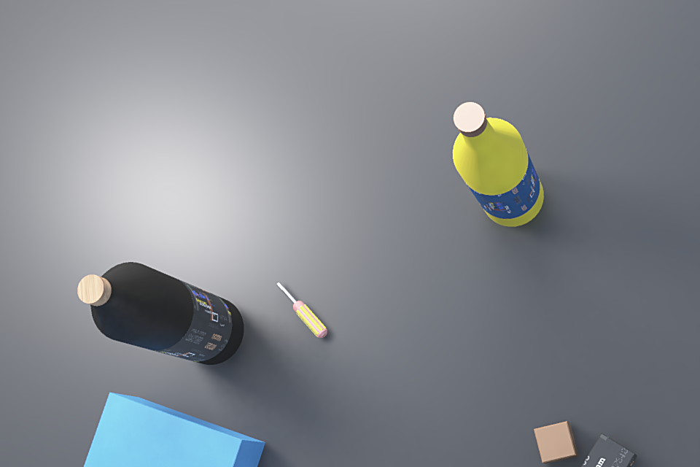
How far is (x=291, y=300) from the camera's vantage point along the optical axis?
135.7 cm

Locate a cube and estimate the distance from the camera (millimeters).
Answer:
(555, 442), 1200 millimeters

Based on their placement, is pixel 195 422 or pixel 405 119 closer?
pixel 195 422

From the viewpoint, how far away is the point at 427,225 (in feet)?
4.392

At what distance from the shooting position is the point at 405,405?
129.6 cm

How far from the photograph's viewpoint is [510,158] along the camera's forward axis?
1115mm

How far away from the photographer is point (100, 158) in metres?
1.495

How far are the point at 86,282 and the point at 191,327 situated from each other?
0.552 feet

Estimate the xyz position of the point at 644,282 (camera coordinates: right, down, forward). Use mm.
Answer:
(343, 57, 1249)

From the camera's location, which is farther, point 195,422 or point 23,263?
point 23,263

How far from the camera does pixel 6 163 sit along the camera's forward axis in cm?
153.7

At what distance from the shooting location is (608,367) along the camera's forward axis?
1239 mm

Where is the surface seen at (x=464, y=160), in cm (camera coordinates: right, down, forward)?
(11.9, -7.6, 111.8)

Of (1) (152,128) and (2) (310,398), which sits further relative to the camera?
(1) (152,128)

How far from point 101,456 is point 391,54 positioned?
62.6 cm

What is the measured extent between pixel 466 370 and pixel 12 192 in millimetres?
699

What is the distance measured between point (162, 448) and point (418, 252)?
391mm

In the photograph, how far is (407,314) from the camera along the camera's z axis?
4.333ft
